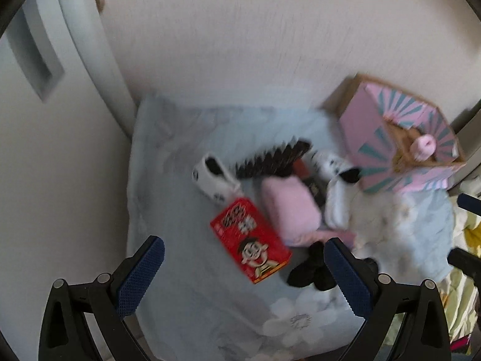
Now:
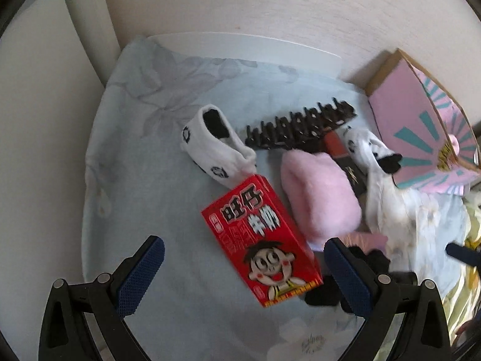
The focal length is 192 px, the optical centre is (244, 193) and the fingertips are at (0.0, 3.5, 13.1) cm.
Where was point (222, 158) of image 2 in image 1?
[220, 188]
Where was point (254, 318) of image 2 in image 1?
[249, 295]
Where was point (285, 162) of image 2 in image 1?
[263, 186]
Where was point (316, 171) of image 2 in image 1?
[282, 191]
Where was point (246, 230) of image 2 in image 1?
[237, 232]
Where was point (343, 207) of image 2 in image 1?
[304, 213]
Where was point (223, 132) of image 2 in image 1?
[219, 171]
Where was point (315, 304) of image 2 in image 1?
[295, 285]
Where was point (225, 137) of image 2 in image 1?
[221, 174]
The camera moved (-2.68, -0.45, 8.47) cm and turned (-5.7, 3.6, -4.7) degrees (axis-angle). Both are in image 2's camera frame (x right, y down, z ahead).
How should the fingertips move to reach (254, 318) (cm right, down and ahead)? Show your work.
Match in image 1: (249, 295)
Lens distortion: too large to triangulate
Estimated depth ≈ 15.6 cm
Right of the camera ≈ 1.0 cm
Down from the camera ≈ 12.1 cm
From the fingertips = (right, down, depth) − fingertips = (1.0, 12.1, 15.6) − (0.0, 3.5, 13.1) = (1.0, 8.6, 2.5) cm
Between the fingers? no
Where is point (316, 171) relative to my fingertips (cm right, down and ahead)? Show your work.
Match in image 1: (282, 191)
Lens distortion: too large to triangulate
Estimated depth ≈ 15.0 cm
Right of the camera ≈ 6.0 cm
Down from the camera ≈ -1.8 cm
From the fingertips = (right, down, depth) − fingertips = (6.0, -1.8, 15.0) − (0.0, 3.5, 13.1) = (6.0, -5.3, 1.9) cm
Between the fingers? no
